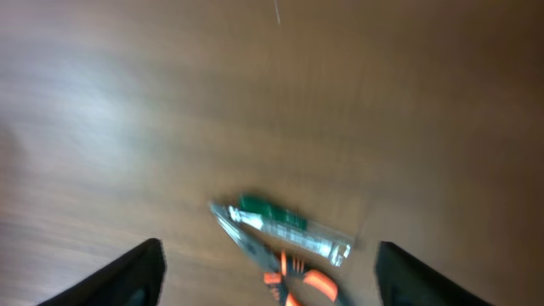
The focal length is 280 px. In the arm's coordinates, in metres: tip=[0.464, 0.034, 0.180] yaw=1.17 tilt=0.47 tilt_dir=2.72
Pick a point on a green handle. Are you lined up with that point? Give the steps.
Green handle: pixel (253, 204)
Going straight down, the gripper lands at: (268, 193)
Gap right in the picture ≈ -0.014 m
Gap up in the picture ≈ -0.011 m
Picture right, in the arm's axes = (cos(yaw), sin(yaw)) = (cos(1.17), sin(1.17)) = (0.390, 0.921)
Picture up, in the arm's axes = (-sin(yaw), cos(yaw)) = (-0.921, 0.390)
Move = gap right × picture right + gap up × picture up = -0.014 × (0.390, 0.921) + (-0.011) × (-0.921, 0.390) = (0.005, -0.017) m
Target = tip + move = (0.464, 0.034) + (0.005, -0.017) = (0.469, 0.017) m
Length of the move = √(0.005² + (-0.017)²) = 0.018 m
Lined up (within 0.02 m)? 0.018 < 0.02, so yes
